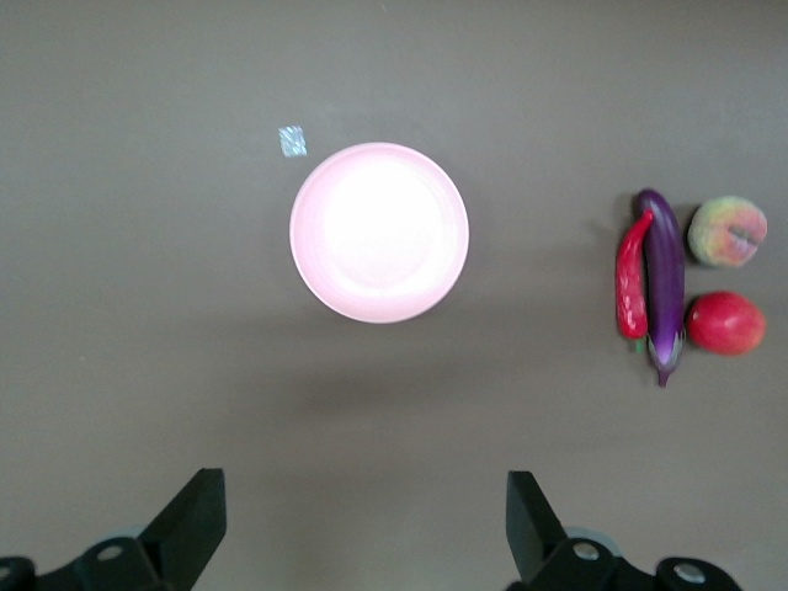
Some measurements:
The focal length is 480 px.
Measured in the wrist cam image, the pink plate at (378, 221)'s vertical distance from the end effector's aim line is 0.120 metres up.
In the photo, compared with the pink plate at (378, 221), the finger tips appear lower.
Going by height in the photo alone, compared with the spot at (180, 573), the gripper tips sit higher.
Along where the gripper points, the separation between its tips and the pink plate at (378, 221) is 0.395 metres.
